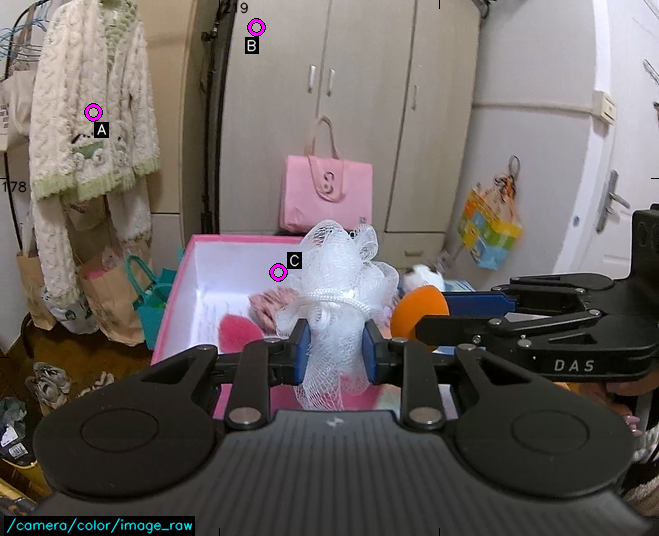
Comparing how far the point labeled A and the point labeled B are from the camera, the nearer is the point labeled A.
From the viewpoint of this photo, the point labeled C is 49.5 centimetres away.
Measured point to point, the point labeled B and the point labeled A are 61.8 centimetres apart.
